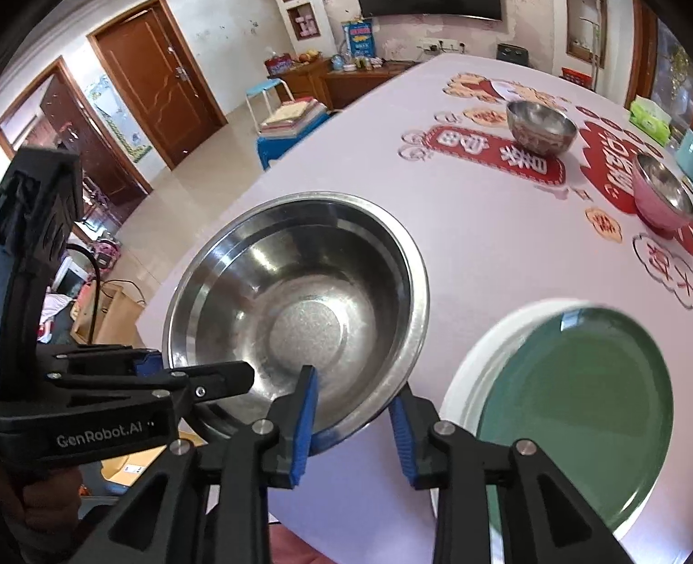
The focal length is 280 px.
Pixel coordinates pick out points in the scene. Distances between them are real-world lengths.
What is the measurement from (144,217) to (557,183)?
9.583ft

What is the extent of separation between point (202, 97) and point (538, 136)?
356.5 centimetres

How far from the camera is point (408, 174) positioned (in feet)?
1.049

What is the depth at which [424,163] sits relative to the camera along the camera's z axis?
1.071 ft

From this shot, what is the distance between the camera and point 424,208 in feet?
0.929

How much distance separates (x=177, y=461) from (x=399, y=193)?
0.310 m

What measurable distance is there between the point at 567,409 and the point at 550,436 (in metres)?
0.021

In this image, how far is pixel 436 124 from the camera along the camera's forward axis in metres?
0.381

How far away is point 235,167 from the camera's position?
2.052 metres

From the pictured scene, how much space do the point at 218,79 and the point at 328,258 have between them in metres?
3.667

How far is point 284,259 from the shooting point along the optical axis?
0.184 meters

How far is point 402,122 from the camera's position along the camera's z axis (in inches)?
15.77

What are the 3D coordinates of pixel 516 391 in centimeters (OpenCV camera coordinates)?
(10.2, 6.4, 13.6)

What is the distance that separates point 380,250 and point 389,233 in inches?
0.69

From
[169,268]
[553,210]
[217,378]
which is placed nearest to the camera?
[217,378]

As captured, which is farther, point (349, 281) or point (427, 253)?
point (427, 253)

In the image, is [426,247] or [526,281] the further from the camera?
[426,247]

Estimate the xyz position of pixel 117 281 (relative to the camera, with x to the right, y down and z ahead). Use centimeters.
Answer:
(-183.4, -4.6, 168.6)

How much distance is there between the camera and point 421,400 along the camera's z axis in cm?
9.3

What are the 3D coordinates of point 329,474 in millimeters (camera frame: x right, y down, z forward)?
(-13, 138, 167)

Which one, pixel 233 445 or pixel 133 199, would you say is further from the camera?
pixel 133 199

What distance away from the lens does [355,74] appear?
1758mm

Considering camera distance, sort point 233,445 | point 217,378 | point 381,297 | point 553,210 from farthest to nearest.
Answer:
point 553,210 → point 381,297 → point 217,378 → point 233,445
